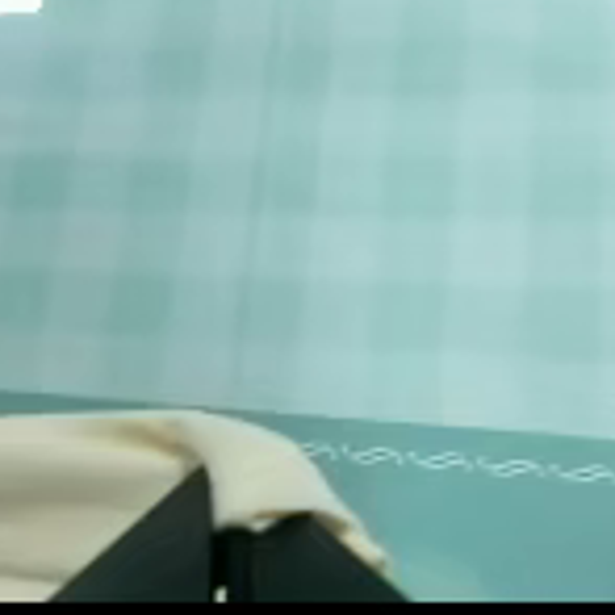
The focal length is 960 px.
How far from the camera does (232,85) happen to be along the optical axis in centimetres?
59.3

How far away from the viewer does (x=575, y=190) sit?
54.1 cm

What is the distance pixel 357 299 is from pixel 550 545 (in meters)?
0.161

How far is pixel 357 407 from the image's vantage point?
523 mm

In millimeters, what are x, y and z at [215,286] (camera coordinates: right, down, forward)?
(-54, -12, 556)

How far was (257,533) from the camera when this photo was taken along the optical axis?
157 millimetres

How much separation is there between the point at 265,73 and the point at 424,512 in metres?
0.280

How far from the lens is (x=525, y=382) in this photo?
511 mm

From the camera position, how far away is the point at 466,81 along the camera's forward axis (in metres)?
0.571

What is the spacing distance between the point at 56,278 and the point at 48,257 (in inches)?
0.60

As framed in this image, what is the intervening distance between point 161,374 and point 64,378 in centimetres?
5.9

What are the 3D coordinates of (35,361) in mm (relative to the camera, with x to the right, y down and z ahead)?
(-162, 33, 561)

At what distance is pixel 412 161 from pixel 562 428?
0.560 ft

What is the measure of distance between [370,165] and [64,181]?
0.624 ft

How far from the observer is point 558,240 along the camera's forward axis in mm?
533

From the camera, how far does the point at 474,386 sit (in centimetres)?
51.5

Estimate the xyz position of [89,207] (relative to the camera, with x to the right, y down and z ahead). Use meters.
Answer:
(-0.134, -0.062, 0.582)

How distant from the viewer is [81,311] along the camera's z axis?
56.5 cm
